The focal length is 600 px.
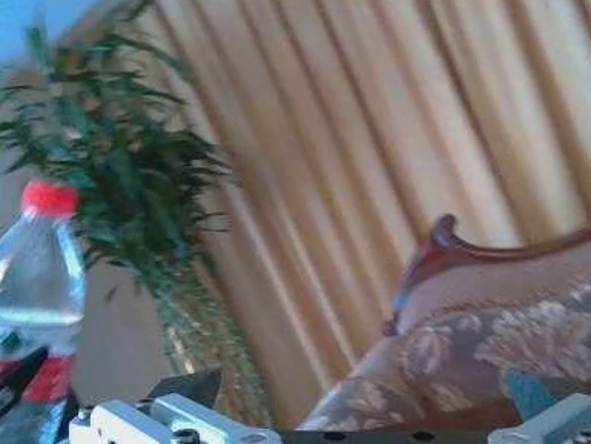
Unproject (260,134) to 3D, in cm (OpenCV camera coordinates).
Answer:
(-15.3, -38.8, 270.6)

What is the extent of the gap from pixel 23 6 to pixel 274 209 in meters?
1.286

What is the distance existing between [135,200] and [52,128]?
0.435 meters

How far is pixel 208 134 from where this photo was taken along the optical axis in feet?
9.263

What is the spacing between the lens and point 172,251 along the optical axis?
2229mm

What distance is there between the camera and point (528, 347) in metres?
1.482

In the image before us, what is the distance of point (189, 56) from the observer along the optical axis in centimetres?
279.6

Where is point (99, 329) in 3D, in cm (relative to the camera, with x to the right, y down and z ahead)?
(-92.8, 51.2, 289.8)

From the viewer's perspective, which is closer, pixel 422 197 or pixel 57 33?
pixel 422 197

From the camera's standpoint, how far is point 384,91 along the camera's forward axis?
2.394 meters

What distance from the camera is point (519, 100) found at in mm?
2151

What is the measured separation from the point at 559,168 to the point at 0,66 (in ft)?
8.113

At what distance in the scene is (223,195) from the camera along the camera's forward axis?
9.417 ft

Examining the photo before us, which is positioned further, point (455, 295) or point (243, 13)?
point (243, 13)

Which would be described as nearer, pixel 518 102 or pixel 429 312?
pixel 429 312

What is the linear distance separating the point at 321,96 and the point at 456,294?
3.698 ft

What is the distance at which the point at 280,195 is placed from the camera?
8.954ft
